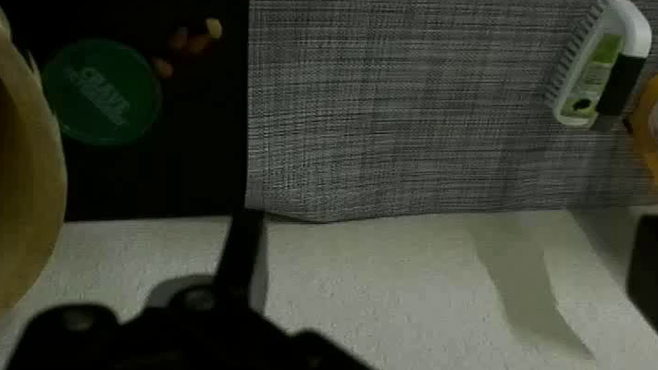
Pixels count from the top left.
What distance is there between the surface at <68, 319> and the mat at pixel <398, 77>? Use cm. 45.2 cm.
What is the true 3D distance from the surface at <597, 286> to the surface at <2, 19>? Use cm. 49.3 cm.
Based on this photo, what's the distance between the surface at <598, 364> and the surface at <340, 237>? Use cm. 22.7 cm.
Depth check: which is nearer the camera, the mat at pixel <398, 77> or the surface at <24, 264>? The surface at <24, 264>.
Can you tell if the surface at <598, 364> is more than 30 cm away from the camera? Yes.
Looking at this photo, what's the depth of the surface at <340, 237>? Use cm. 59.7 cm.
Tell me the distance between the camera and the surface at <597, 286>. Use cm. 58.2 cm.
